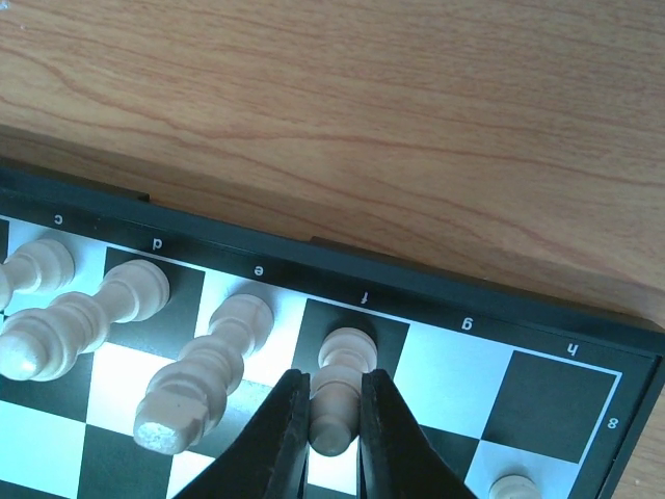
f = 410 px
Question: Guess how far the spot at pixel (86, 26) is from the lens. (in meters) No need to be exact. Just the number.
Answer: 0.13

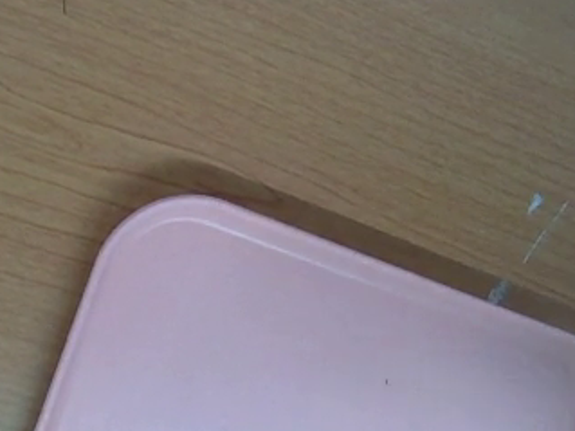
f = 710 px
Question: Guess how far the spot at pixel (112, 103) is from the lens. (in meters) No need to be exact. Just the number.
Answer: 0.24

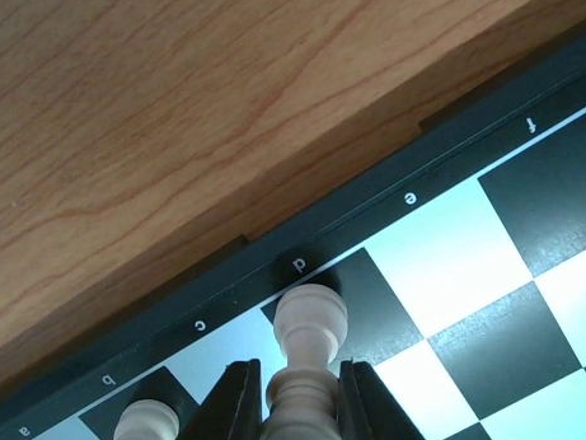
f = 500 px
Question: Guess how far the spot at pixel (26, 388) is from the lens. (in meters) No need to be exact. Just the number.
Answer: 0.14

